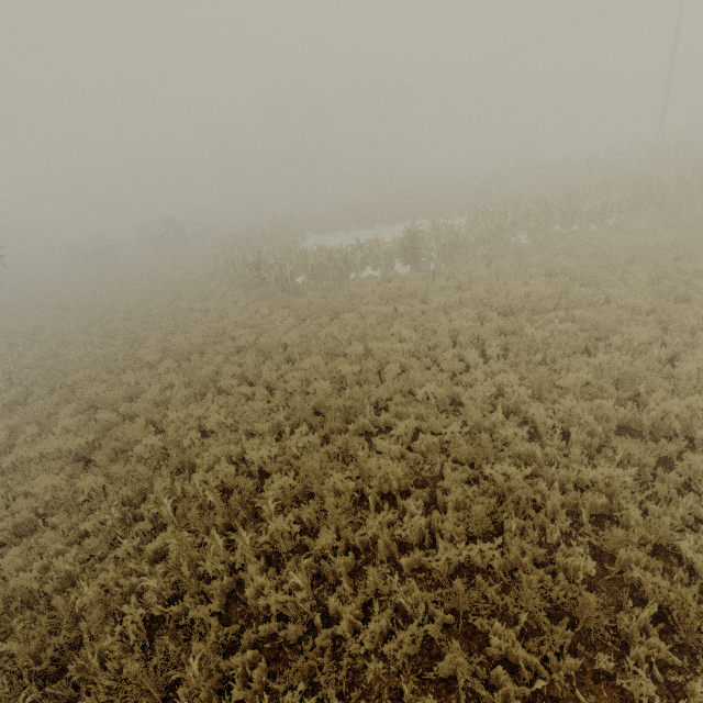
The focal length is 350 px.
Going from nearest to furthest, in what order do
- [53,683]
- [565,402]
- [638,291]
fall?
[53,683] < [565,402] < [638,291]

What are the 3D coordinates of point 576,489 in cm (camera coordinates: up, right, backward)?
(-209, 341, -533)

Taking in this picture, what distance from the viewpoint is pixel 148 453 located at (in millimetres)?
7711

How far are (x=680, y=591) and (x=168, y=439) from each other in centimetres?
859

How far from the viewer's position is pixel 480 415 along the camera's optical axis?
257 inches

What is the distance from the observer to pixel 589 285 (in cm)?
1071

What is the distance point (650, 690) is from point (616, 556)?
149 centimetres

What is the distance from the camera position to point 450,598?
4156 mm

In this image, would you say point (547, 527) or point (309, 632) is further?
point (547, 527)

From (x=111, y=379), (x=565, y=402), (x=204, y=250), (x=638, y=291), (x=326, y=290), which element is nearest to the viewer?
(x=565, y=402)

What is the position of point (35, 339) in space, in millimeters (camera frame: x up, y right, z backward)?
(601, -16467, -18328)

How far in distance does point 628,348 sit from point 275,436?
25.0 ft

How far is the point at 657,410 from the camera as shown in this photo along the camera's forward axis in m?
5.66

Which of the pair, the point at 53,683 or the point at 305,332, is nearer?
the point at 53,683

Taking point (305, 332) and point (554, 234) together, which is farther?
point (554, 234)

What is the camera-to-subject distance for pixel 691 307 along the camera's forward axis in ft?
27.5

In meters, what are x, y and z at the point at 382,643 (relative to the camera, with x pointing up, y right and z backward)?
(-3.45, 0.37, -4.16)

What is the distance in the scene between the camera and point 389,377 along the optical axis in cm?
849

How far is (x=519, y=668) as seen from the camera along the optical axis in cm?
372
